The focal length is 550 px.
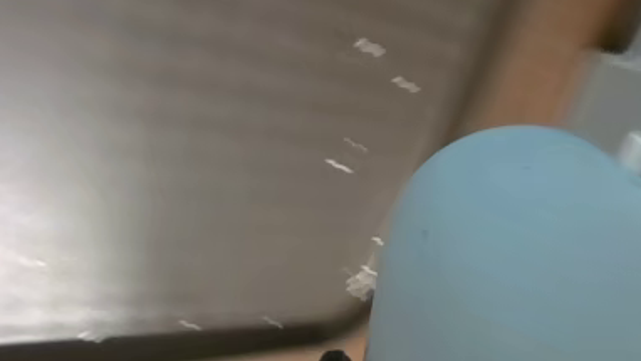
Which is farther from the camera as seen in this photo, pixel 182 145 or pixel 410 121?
pixel 410 121

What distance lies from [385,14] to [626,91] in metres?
0.169

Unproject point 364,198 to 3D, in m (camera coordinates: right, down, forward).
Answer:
(0.026, 0.011, 0.316)

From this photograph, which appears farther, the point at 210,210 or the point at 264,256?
the point at 264,256

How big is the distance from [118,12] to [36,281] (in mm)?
124

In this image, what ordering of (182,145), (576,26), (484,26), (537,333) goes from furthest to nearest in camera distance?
(576,26)
(484,26)
(182,145)
(537,333)

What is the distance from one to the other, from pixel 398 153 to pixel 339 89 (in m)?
0.060

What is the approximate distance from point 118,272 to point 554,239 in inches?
9.31

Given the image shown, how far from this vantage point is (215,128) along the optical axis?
9.98 inches

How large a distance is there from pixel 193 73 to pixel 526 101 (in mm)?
214

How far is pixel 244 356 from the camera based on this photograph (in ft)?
1.087

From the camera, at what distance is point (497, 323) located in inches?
2.35

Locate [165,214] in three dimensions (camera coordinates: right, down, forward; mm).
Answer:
(-72, 16, 263)

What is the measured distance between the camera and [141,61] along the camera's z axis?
0.738 ft

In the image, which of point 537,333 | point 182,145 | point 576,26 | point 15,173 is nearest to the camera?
point 537,333

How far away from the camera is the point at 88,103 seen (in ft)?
0.734

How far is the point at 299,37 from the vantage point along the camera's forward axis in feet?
0.823

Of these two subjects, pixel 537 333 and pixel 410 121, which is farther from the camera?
pixel 410 121

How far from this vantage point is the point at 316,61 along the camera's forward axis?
0.853 ft

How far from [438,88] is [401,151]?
4.1 centimetres

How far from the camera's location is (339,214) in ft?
1.028

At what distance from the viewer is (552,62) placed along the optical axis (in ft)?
1.105

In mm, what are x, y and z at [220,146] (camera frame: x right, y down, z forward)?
(-46, -16, 258)
